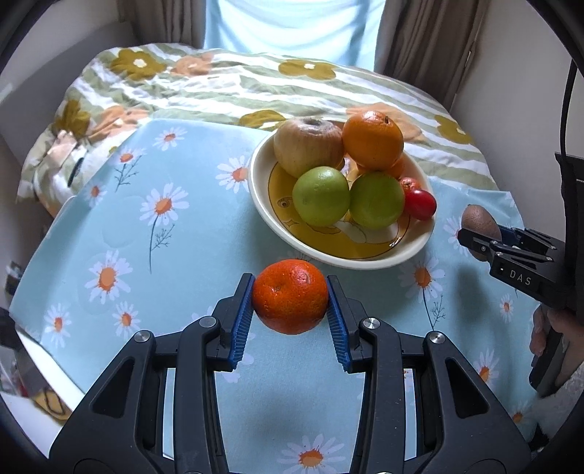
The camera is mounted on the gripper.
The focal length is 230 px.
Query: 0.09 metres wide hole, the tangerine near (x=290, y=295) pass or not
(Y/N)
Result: Y
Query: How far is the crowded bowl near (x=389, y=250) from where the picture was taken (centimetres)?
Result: About 19.9 centimetres.
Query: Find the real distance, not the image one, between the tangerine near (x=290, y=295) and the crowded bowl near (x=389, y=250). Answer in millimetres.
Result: Around 141 millimetres.
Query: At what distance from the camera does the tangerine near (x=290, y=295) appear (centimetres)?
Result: Somewhere near 9.5 centimetres.
